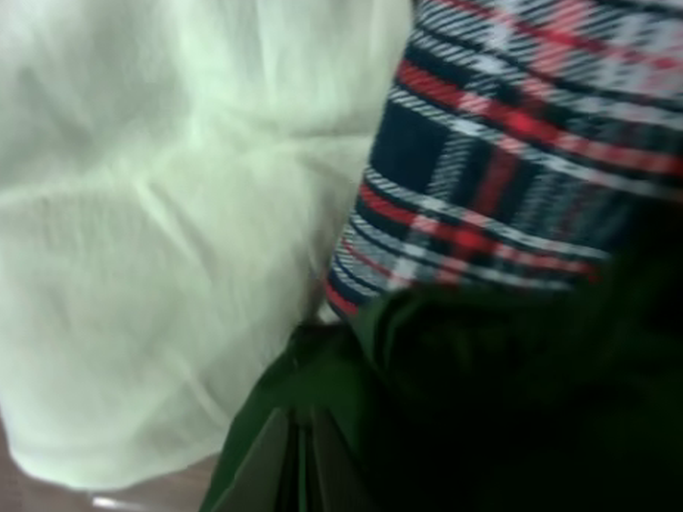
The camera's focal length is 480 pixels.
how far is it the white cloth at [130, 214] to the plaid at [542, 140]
115mm
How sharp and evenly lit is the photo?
The photo is somewhat blurry, with a bright left side and a very dark lower right.
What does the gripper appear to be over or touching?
Dark green fabric
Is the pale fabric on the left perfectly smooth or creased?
It is creased, with visible wrinkles and fold lines.
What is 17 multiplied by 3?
51
